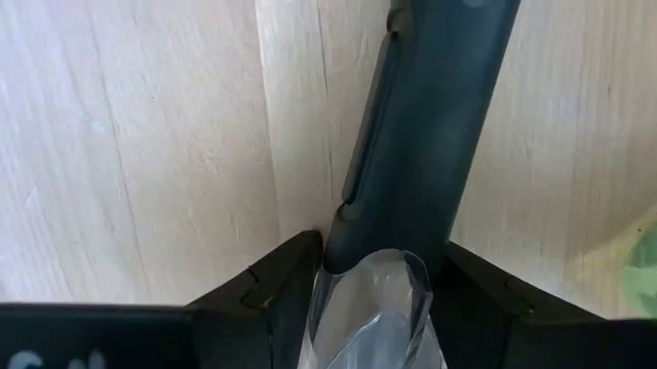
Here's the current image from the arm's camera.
> Figure out whether the spot at (319, 246) or the handle at (431, 133) is nearer the camera. Tell me briefly.
That would be the handle at (431, 133).
> Figure out whether the spot at (280, 330) or the spot at (194, 208) is nearer the camera. Tell me briefly.
That would be the spot at (280, 330).
> What's the range from the camera to the spot at (15, 196)? Tell me briefly.
It's about 9.5 cm away.
> What's the straight distance from the handle at (431, 133) over to the spot at (600, 232)? Tell me briefly.
Roughly 6.8 cm.
> What depth would a depth sensor at the camera report for the spot at (184, 56)? Tell me briefly.
I'd estimate 8.6 cm.
> does the spot at (600, 232) exceed 14 cm in distance from the camera
Yes or no?
No.
> please estimate depth for the spot at (312, 93)
Tell me briefly.
Close to 8.9 cm.
